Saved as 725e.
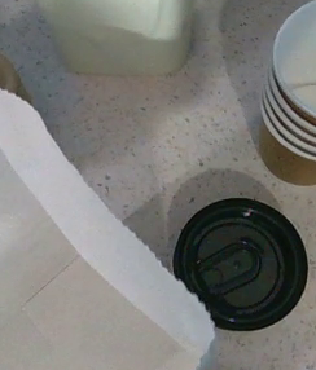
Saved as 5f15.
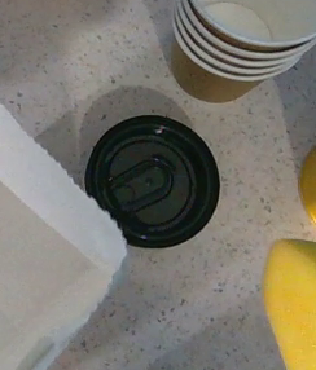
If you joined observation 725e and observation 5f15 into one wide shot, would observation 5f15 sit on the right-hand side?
Yes.
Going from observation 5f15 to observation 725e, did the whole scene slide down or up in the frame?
Down.
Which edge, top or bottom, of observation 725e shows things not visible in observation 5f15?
Top.
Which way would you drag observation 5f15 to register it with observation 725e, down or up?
Down.
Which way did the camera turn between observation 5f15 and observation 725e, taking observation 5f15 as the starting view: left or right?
Left.
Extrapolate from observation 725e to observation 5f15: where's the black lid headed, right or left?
Left.
